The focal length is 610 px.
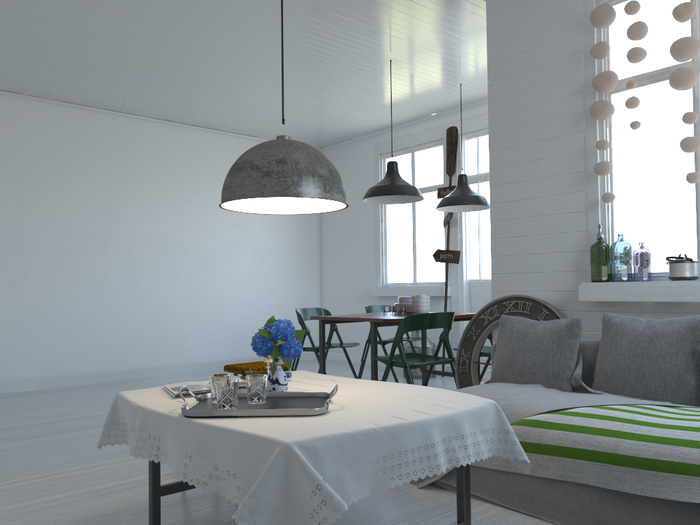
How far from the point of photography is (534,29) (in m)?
4.82

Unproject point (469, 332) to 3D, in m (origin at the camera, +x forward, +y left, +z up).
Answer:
(5.15, -1.02, -0.50)

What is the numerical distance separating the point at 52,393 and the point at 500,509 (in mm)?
5922

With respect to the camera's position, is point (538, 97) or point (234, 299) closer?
point (538, 97)

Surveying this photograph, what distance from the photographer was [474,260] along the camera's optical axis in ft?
26.9

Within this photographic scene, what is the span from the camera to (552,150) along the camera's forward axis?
185 inches

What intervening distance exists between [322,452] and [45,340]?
6772mm

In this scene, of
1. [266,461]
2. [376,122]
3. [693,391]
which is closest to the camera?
[266,461]

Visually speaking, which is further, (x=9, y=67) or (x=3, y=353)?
(x=3, y=353)

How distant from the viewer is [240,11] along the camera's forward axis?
17.6 feet

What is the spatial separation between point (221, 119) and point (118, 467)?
229 inches

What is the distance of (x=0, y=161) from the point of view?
7358mm

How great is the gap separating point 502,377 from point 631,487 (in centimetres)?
147

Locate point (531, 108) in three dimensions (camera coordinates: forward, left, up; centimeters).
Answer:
(483, -145, 132)

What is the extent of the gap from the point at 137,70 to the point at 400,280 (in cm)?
465

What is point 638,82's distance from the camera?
4.25 m

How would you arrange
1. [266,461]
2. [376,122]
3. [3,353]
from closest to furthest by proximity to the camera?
[266,461], [3,353], [376,122]

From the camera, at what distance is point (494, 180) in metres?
5.09

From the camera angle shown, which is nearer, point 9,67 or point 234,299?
point 9,67

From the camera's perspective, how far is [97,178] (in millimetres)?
8115

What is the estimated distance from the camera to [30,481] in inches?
152

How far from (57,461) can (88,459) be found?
0.20 m

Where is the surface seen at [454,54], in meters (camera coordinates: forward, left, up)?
(6.42, -1.11, 2.32)
